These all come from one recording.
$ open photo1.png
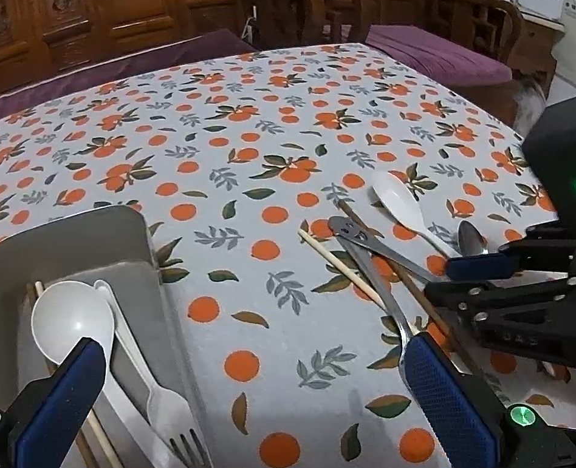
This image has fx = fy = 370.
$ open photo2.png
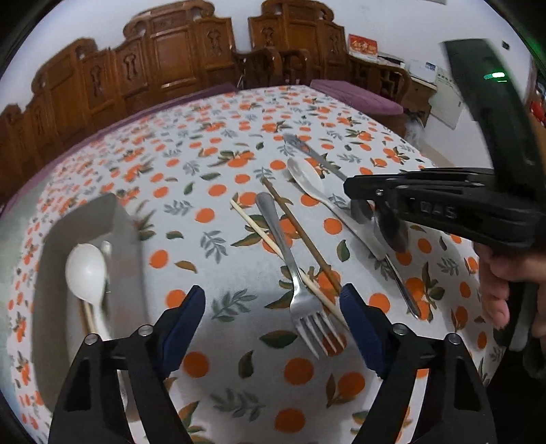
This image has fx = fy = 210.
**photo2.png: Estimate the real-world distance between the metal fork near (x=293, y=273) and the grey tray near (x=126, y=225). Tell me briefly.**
Best guess: 16.5 cm.

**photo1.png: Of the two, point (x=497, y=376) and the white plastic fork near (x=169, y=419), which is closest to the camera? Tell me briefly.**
The white plastic fork near (x=169, y=419) is nearer.

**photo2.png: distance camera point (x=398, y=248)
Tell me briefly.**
That's 14.5 cm.

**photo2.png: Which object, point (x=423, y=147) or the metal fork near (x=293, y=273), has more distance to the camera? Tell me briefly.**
Point (x=423, y=147).

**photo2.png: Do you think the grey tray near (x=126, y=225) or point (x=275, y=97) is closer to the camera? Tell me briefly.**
Closer: the grey tray near (x=126, y=225)

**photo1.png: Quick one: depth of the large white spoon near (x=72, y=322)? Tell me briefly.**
The depth is 19.9 cm.

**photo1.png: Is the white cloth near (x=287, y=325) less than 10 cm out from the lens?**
No.

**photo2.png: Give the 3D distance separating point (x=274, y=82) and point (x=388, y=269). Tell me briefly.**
Around 70.3 cm.

